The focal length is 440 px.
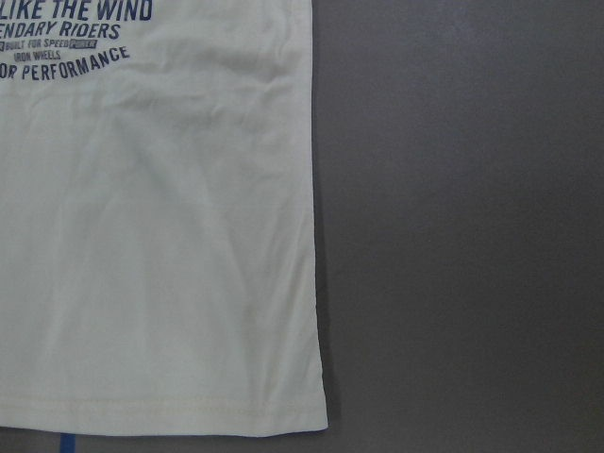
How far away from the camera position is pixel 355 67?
0.286 metres

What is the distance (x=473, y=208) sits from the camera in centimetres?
26.8

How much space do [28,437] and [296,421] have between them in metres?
0.167

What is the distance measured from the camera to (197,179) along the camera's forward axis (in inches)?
11.09

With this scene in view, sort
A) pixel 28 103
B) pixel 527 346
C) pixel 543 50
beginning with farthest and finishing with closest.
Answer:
1. pixel 28 103
2. pixel 543 50
3. pixel 527 346

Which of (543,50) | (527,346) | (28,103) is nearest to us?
(527,346)

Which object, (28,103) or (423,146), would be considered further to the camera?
(28,103)

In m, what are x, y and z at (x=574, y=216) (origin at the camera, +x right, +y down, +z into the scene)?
(0.163, -0.005, 0.262)

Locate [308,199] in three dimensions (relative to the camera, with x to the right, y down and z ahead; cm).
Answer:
(0.3, -1.6, 27.5)

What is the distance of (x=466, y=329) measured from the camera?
0.849 feet

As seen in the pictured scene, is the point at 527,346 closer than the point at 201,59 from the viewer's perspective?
Yes

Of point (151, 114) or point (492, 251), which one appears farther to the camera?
point (151, 114)

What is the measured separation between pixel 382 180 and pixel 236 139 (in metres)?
0.098

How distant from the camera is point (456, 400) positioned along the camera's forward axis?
0.254 meters

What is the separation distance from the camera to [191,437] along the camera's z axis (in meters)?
0.262

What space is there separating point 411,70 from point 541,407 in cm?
21.8

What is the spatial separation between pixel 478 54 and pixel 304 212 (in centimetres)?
15.1

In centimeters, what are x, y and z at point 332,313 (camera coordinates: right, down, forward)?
(1.8, 5.4, 26.7)

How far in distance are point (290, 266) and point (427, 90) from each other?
143 mm

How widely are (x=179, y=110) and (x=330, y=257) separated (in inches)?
5.43

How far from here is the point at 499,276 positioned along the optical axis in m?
0.261

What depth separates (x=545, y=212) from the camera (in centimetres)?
26.4

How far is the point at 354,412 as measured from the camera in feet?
0.846
